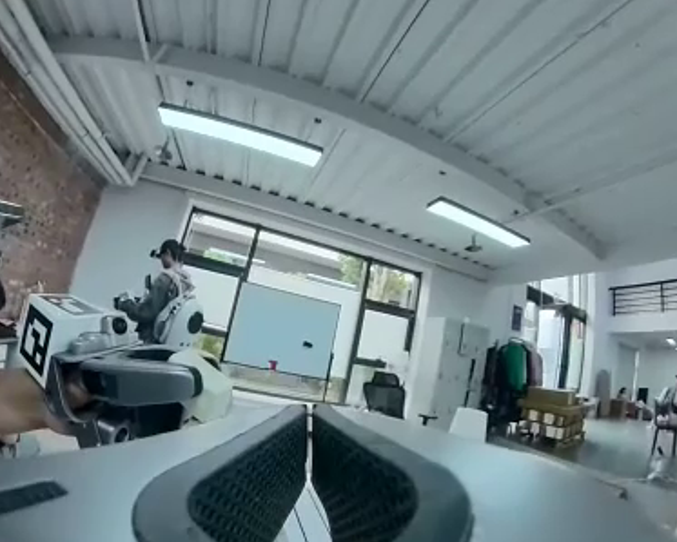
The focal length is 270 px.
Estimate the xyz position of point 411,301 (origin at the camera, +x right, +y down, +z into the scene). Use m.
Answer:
(1.146, 0.483, 4.302)

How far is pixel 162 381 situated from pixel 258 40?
1899mm

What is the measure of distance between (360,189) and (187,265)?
2.342 m

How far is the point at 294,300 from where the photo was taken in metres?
3.040

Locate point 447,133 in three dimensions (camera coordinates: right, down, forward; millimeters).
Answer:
(824, -1017, 1890)

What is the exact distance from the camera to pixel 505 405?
374.0cm

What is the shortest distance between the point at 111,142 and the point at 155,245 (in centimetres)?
138.8

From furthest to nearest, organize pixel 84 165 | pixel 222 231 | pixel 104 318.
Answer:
pixel 222 231, pixel 84 165, pixel 104 318

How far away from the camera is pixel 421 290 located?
4267 millimetres

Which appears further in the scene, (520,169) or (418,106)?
(520,169)

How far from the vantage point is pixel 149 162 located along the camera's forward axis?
9.374 ft

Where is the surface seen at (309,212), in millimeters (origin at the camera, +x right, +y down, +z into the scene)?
(-367, -751, 3491)

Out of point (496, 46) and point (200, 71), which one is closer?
point (496, 46)

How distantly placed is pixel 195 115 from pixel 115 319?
185.0 cm

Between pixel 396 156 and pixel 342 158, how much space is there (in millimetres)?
495

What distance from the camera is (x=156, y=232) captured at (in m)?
2.925

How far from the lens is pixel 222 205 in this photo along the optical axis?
10.843 ft

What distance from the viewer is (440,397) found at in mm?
3406

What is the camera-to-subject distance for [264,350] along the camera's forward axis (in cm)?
282.8

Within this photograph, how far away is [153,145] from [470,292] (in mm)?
4965

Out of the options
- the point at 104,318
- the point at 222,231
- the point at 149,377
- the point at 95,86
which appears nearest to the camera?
the point at 149,377

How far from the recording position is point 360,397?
3782 millimetres

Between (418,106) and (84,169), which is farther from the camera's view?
(84,169)
